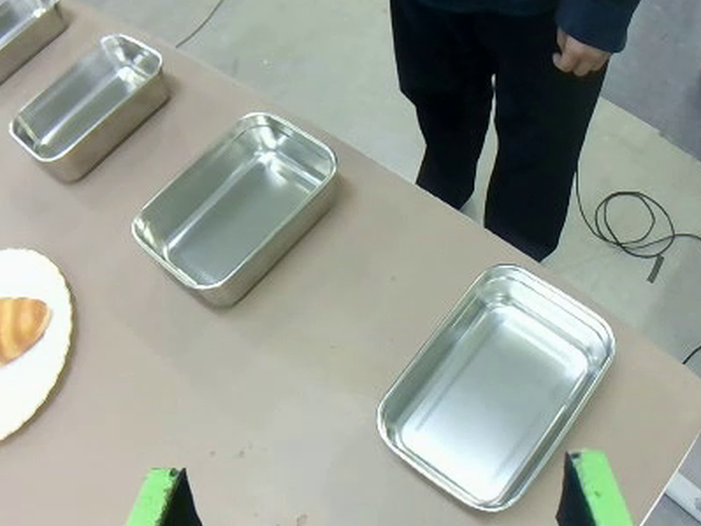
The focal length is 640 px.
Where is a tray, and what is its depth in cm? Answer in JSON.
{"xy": [482, 407], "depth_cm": 52.3}
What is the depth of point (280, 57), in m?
1.981
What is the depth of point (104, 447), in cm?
54.2
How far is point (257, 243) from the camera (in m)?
0.608
